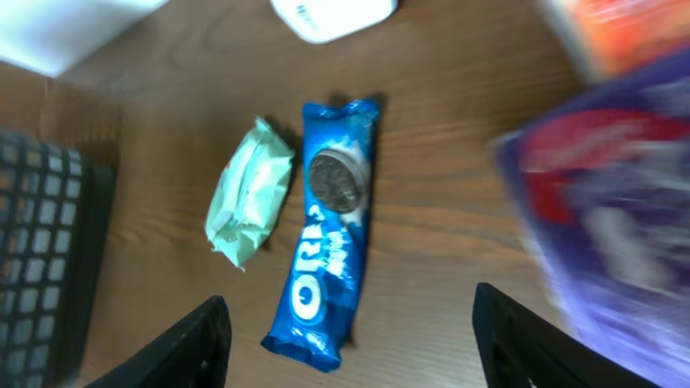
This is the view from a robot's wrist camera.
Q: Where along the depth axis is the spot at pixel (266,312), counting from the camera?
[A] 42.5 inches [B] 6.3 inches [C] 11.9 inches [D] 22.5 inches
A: [C]
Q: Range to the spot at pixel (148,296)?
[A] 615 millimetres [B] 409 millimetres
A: [B]
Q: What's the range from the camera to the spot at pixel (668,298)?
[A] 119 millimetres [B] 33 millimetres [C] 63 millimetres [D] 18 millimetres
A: [A]
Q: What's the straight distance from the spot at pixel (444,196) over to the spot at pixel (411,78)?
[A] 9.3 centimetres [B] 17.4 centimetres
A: [A]
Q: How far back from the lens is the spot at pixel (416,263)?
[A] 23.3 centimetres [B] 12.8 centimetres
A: [A]
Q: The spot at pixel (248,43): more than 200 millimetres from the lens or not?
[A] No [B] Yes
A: [B]
